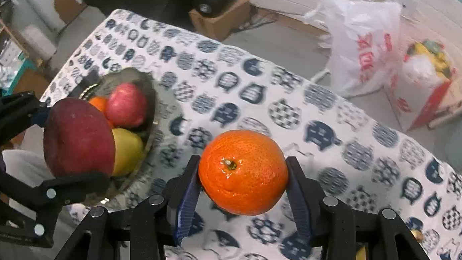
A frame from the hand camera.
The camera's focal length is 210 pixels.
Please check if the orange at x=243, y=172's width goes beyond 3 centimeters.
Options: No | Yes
Yes
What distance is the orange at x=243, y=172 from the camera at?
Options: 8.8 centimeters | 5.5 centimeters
8.8 centimeters
